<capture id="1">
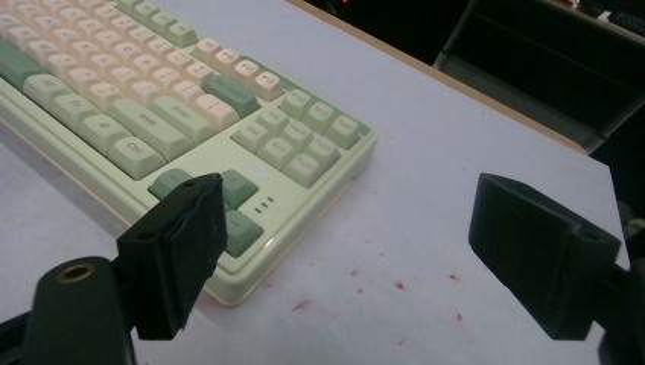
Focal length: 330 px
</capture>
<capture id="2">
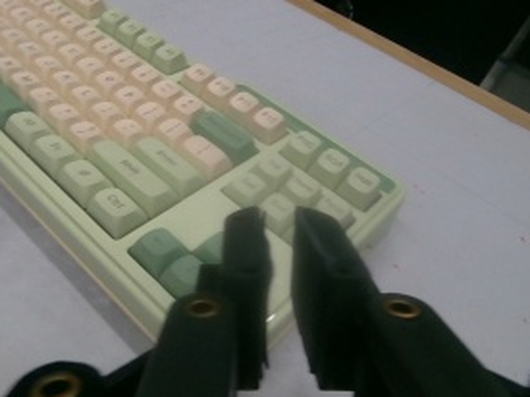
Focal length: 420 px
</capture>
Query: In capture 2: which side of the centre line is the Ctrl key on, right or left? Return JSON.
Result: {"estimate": "left"}
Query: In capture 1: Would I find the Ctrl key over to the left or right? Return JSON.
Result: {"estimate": "left"}
